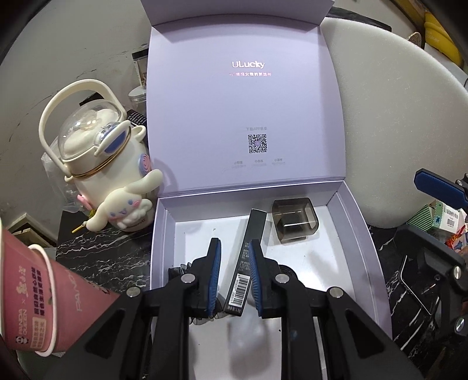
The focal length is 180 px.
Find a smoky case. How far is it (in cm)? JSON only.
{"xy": [294, 220], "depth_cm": 18.8}
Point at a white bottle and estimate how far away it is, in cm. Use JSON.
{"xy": [102, 163], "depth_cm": 12.6}
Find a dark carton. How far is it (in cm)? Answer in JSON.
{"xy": [244, 266], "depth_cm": 16.7}
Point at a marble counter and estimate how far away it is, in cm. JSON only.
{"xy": [102, 251], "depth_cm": 20.2}
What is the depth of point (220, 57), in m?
0.147
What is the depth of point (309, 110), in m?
0.167
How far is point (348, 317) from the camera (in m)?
0.051
